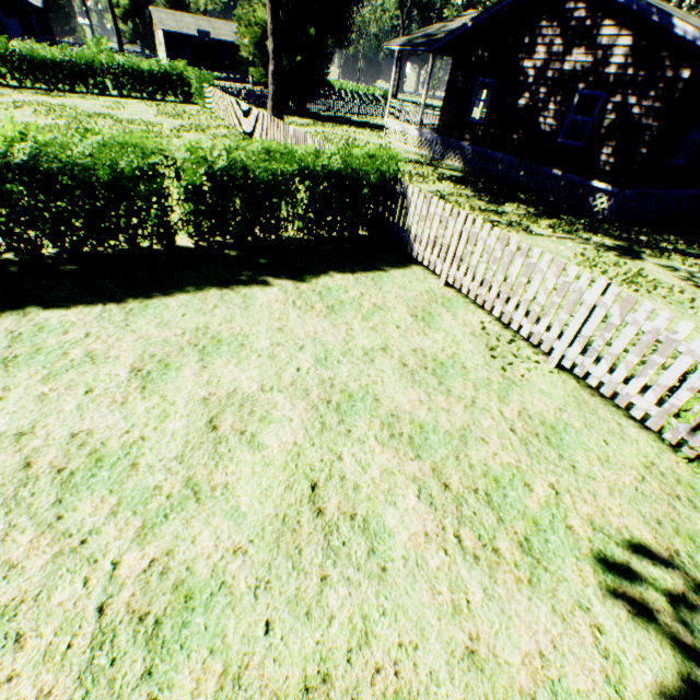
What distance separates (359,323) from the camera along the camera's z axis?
5410 mm

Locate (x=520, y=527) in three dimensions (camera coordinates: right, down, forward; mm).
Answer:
(1524, 1593, 3137)

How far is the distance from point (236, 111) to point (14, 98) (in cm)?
1116

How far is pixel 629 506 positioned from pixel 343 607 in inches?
117

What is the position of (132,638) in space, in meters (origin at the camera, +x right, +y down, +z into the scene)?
(-1.39, 1.84, 2.24)

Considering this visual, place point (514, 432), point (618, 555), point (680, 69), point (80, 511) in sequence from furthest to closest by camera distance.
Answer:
point (680, 69) > point (514, 432) > point (618, 555) > point (80, 511)

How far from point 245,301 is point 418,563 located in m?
4.27

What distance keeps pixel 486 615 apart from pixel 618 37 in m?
16.3

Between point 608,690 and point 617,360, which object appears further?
point 617,360

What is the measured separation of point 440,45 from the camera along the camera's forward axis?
16.4m

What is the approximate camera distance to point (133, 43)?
221 feet

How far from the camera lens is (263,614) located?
7.94ft

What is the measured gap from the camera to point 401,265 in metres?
7.32

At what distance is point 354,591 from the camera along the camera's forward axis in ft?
8.51

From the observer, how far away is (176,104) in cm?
2330

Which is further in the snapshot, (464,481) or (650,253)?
(650,253)

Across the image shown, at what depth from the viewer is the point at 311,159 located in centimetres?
627

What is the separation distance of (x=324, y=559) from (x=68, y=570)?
5.95 feet

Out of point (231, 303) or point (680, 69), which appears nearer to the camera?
point (231, 303)

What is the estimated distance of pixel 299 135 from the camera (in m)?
11.1

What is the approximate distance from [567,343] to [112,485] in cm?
548

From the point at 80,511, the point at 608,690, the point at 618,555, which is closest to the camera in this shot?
the point at 608,690

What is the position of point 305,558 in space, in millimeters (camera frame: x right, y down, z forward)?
(-345, 1623, 2727)
